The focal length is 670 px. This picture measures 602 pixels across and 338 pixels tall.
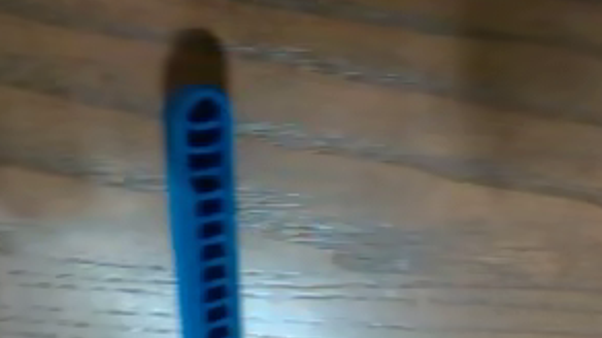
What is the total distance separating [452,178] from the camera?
0.132 m

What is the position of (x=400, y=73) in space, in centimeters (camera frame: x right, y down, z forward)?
(1.7, -1.7, 12.5)

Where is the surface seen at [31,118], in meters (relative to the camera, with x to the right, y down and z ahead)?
(-0.050, -0.010, 0.120)

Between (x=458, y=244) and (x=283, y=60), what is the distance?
0.050 m

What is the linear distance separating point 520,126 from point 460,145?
0.011m

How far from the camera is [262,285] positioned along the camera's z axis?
5.29 inches

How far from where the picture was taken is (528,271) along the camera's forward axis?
0.139 metres

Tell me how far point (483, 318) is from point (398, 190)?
3.4 cm

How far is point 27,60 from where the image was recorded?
117mm

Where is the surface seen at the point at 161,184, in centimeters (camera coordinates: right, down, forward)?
(-2.7, 0.3, 12.6)

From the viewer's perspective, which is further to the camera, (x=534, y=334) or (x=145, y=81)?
(x=534, y=334)

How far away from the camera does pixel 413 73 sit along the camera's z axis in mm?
125

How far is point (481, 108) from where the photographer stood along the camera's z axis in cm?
12.8

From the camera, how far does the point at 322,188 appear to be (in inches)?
5.11

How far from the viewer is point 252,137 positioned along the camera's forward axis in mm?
126

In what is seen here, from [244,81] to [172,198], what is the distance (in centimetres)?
2.5

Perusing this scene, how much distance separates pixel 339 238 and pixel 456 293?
2.7 cm

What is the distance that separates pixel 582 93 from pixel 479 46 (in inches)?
0.83

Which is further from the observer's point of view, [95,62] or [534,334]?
[534,334]

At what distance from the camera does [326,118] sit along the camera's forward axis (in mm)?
126
